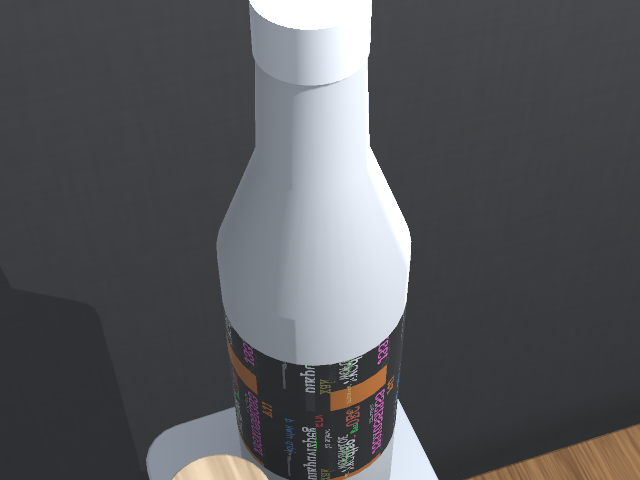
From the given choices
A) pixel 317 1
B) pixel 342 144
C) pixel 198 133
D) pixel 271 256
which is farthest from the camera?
pixel 198 133

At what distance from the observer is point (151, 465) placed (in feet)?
1.413

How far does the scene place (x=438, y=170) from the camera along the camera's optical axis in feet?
1.557

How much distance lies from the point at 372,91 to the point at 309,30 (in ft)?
0.593

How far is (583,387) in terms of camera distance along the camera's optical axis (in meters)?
0.679

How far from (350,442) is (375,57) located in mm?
149

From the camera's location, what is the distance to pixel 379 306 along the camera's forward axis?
0.314 meters

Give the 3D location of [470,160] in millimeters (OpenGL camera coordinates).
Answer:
(68, 36, -477)

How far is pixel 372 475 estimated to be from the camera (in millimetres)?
394

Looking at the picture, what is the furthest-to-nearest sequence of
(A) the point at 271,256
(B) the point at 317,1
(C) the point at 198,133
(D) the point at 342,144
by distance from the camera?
(C) the point at 198,133 > (A) the point at 271,256 > (D) the point at 342,144 > (B) the point at 317,1

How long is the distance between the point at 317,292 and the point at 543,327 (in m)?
0.332

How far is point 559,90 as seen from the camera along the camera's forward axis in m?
0.462

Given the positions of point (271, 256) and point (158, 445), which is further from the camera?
point (158, 445)

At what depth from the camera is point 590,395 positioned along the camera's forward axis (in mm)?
691

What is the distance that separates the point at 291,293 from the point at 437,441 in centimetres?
38.9

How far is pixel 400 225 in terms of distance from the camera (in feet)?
1.039

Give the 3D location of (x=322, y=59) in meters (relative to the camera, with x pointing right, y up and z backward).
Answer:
(0.001, 0.043, -0.253)

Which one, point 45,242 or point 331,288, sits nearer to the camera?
point 331,288

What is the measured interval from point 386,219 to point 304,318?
3.7 centimetres

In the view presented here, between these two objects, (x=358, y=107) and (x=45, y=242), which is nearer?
(x=358, y=107)

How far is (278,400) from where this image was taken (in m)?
0.344

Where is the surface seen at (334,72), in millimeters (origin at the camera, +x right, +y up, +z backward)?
(4, 41, -258)

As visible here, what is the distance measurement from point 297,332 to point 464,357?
306mm
